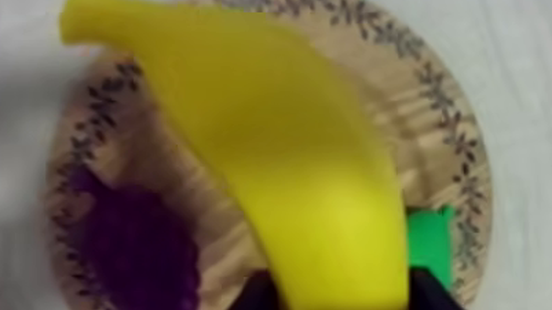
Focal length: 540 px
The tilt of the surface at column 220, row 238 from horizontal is 1 degree.
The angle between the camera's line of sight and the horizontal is 80 degrees.
